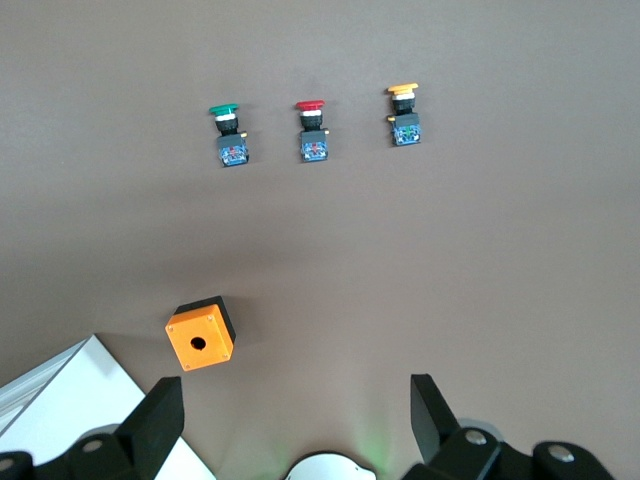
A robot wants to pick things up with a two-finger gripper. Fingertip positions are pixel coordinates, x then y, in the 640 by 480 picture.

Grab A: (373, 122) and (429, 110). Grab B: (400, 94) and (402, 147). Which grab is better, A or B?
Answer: A

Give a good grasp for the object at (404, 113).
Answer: [[381, 118], [421, 113]]

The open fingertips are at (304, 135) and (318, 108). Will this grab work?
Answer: No

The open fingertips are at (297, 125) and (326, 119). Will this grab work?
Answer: Yes

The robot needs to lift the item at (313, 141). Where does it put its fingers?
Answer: [[294, 132], [334, 130]]

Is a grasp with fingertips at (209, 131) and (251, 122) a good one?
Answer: Yes

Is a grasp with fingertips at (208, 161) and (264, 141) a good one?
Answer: Yes

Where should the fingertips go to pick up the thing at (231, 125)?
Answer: [[213, 139], [253, 132]]

